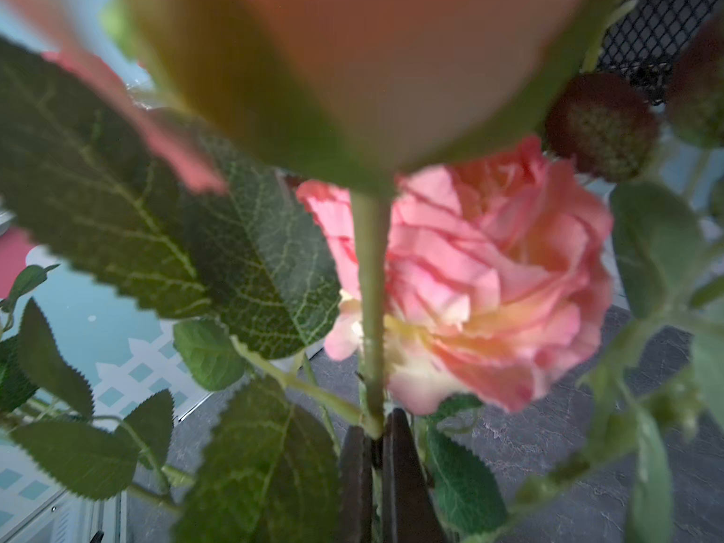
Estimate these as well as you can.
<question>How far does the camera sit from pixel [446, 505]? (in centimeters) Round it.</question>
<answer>Around 11 cm.</answer>
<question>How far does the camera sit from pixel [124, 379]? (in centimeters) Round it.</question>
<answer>Around 63 cm.</answer>
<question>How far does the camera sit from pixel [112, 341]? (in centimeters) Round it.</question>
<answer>Around 60 cm.</answer>
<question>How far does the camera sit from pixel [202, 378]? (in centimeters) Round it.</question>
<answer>Around 14 cm.</answer>
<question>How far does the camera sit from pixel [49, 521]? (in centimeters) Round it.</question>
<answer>Around 58 cm.</answer>
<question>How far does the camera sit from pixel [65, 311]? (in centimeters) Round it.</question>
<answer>Around 55 cm.</answer>
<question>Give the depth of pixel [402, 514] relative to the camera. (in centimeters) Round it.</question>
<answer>Somewhere near 7 cm.</answer>
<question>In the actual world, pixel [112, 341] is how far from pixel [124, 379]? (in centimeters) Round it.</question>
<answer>It's about 8 cm.</answer>
